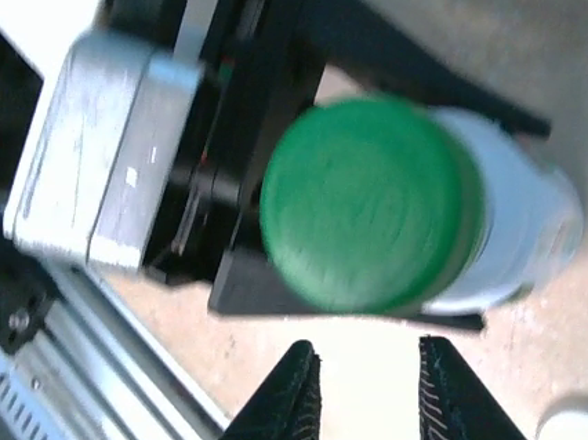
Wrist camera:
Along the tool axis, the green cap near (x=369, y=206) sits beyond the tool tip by 0.9 centimeters.
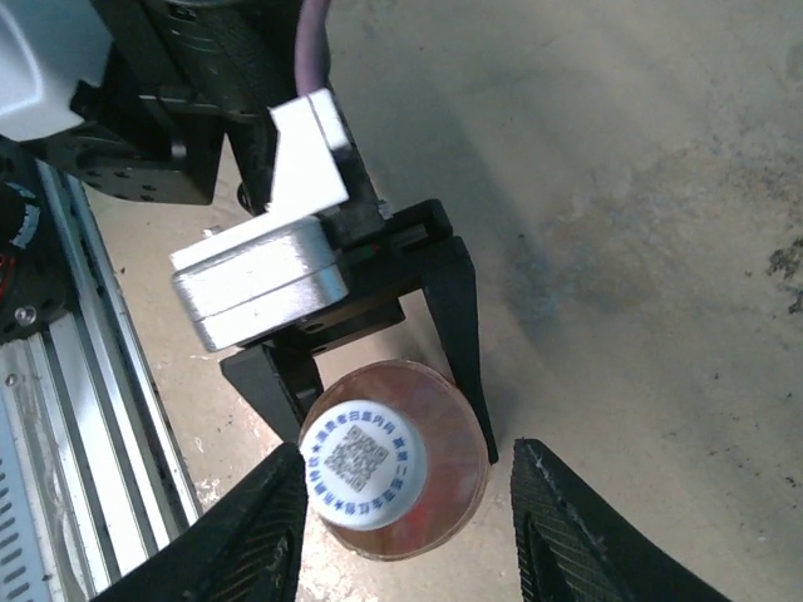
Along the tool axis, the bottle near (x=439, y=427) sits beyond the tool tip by 5.2 centimeters.
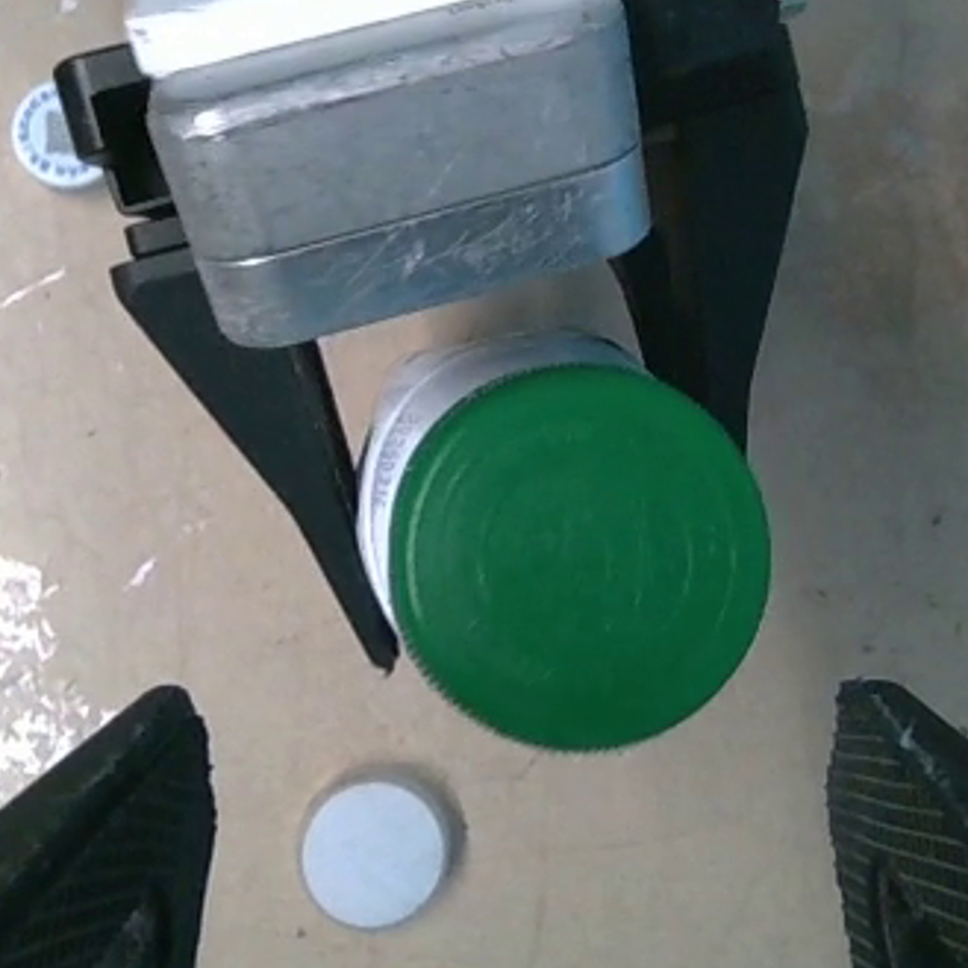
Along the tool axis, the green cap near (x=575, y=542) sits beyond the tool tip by 1.8 centimeters.
